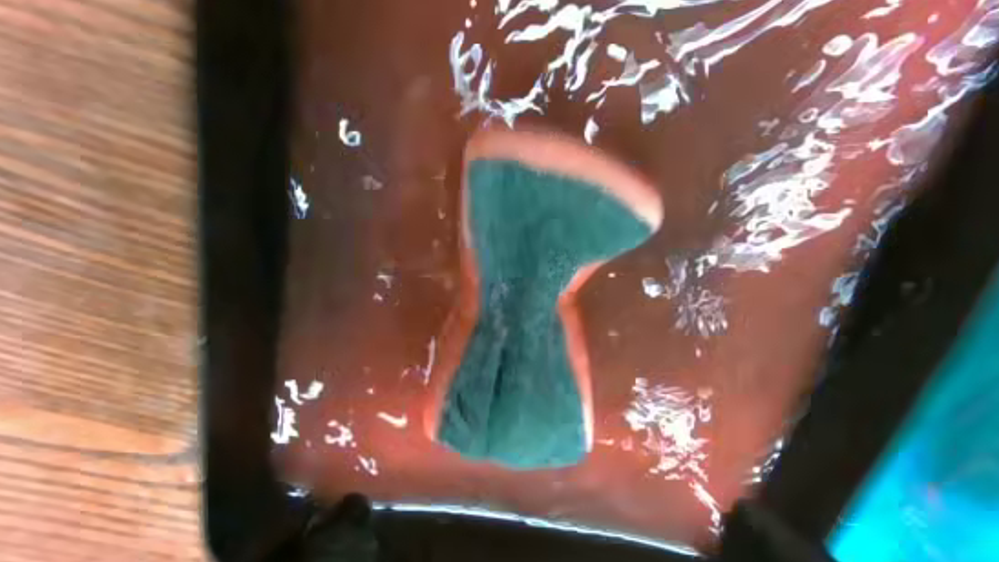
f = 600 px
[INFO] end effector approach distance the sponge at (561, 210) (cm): 7
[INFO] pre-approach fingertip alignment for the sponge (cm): 0 right; 3 up
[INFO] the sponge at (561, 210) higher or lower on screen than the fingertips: higher
